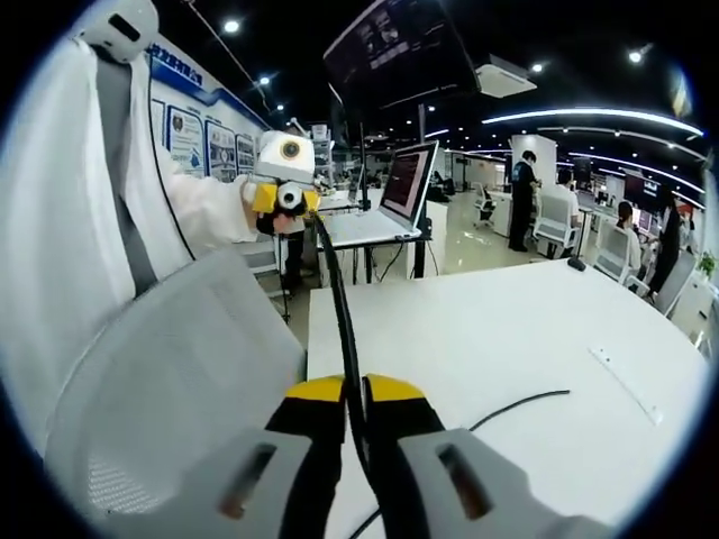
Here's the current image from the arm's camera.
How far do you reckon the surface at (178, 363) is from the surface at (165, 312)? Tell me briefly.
The distance from the surface at (178, 363) to the surface at (165, 312) is 5.4 centimetres.
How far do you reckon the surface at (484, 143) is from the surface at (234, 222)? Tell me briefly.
The distance from the surface at (484, 143) to the surface at (234, 222) is 600.4 centimetres.
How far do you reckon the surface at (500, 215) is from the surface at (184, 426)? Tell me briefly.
The distance from the surface at (500, 215) to the surface at (184, 426) is 429.5 centimetres.
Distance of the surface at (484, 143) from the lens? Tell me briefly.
Relative to the camera, the surface at (484, 143) sits at a depth of 447.9 centimetres.
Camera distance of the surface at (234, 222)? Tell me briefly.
The distance between the lens and the surface at (234, 222) is 32.3 centimetres.
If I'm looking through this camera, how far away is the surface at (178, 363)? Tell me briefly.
The distance between the lens and the surface at (178, 363) is 17.2 centimetres.
